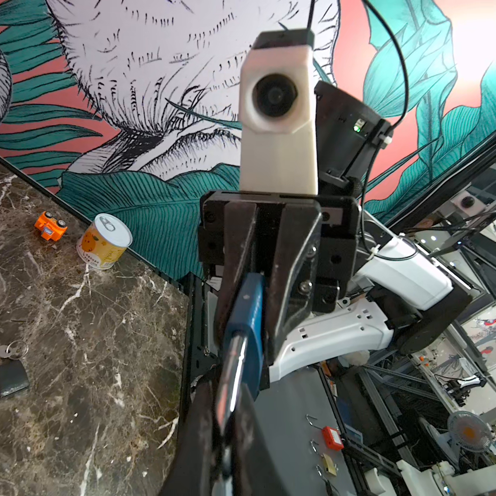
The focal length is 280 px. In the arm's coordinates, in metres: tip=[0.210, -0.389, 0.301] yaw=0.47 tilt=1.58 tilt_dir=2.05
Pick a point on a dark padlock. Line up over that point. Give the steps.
Dark padlock: pixel (2, 380)
Going straight down, the gripper lands at: (218, 400)
Offset right in the image ≈ -0.065 m
Offset up in the image ≈ 0.141 m
Image right, in the arm's axes = (cos(yaw), sin(yaw)) = (cos(0.47), sin(0.47)) = (0.892, 0.453)
Image up, in the arm's axes = (-sin(yaw), cos(yaw)) = (-0.453, 0.892)
Move = offset right × image right + offset up × image up = -0.065 × (0.892, 0.453) + 0.141 × (-0.453, 0.892) = (-0.122, 0.096) m
Goal = tip + move = (0.210, -0.389) + (-0.122, 0.096) = (0.088, -0.293) m
Distance to move = √((-0.122)² + 0.096²) = 0.155 m
Already lined up (within 0.02 m)? 0.155 ≥ 0.02, so no
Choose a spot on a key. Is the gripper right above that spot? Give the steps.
Key: pixel (2, 350)
Going straight down, the gripper lands at: (218, 400)
Offset right in the image ≈ -0.084 m
Offset up in the image ≈ 0.174 m
Image right, in the arm's axes = (cos(yaw), sin(yaw)) = (cos(0.47), sin(0.47)) = (0.892, 0.453)
Image up, in the arm's axes = (-sin(yaw), cos(yaw)) = (-0.453, 0.892)
Move = offset right × image right + offset up × image up = -0.084 × (0.892, 0.453) + 0.174 × (-0.453, 0.892) = (-0.154, 0.117) m
Goal = tip + move = (0.210, -0.389) + (-0.154, 0.117) = (0.056, -0.272) m
Distance to move = √((-0.154)² + 0.117²) = 0.193 m
Lined up (within 0.02 m)? 0.193 ≥ 0.02, so no
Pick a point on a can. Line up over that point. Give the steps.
Can: pixel (103, 241)
Going straight down, the gripper lands at: (218, 400)
Offset right in the image ≈ -0.066 m
Offset up in the image ≈ 0.367 m
Image right, in the arm's axes = (cos(yaw), sin(yaw)) = (cos(0.47), sin(0.47)) = (0.892, 0.453)
Image up, in the arm's axes = (-sin(yaw), cos(yaw)) = (-0.453, 0.892)
Move = offset right × image right + offset up × image up = -0.066 × (0.892, 0.453) + 0.367 × (-0.453, 0.892) = (-0.225, 0.297) m
Goal = tip + move = (0.210, -0.389) + (-0.225, 0.297) = (-0.015, -0.092) m
Distance to move = √((-0.225)² + 0.297²) = 0.373 m
Already lined up (within 0.02 m)? 0.373 ≥ 0.02, so no
